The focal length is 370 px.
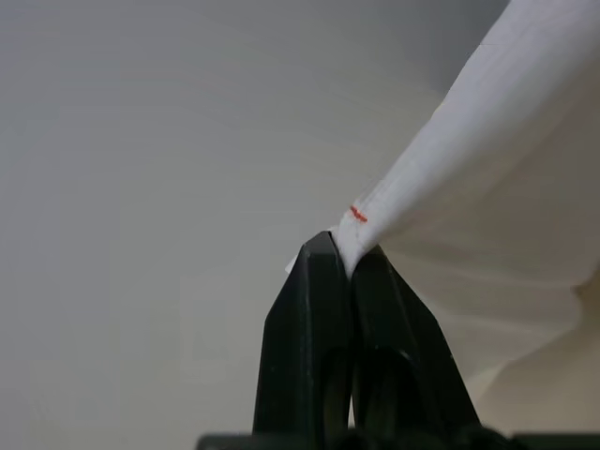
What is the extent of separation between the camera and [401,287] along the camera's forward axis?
0.071 meters

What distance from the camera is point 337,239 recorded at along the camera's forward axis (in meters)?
0.080
